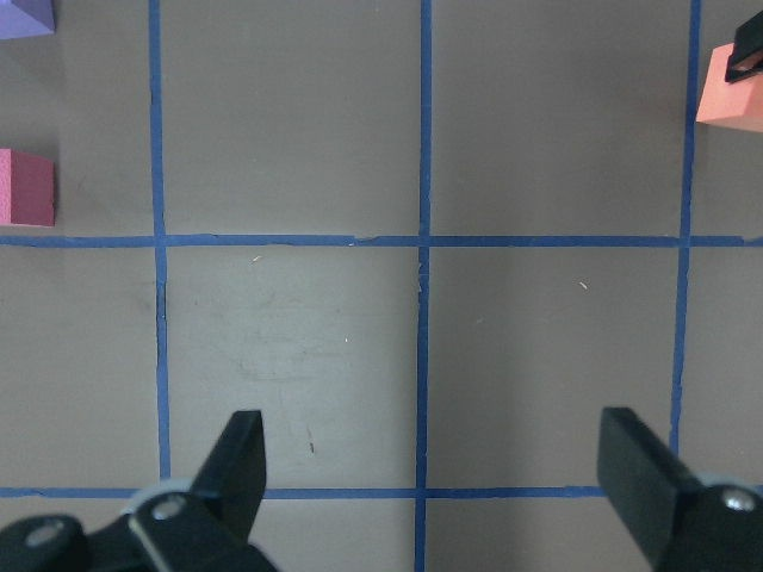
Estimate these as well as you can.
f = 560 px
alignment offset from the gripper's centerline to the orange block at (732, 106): Right: 0.240 metres, up: 0.116 metres.
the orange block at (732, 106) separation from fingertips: 0.398 metres.
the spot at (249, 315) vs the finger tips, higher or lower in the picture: Higher.
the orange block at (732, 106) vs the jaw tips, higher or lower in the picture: Higher.
